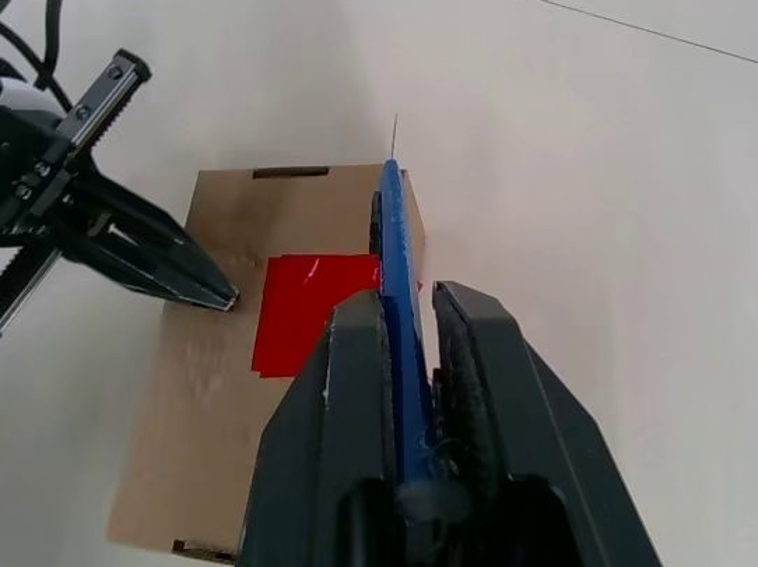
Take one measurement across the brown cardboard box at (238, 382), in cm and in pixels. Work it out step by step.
Actual size ≈ 14.3 cm
Opposite edges: (193, 557), (294, 170)
Size in the image = √((294 - 193)² + (557 - 170)²) = 400 px
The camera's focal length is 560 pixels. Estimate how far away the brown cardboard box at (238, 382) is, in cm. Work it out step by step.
Depth = focal length × actual size / size in the image = 560 × 14.3 / 400 = 20.0 cm
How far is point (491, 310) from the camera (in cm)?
8.0
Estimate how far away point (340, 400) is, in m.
0.065
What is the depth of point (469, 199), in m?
0.272
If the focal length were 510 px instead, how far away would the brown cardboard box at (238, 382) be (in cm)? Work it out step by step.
Depth = focal length × actual size / size in the image = 510 × 14.3 / 400 = 18.2 cm
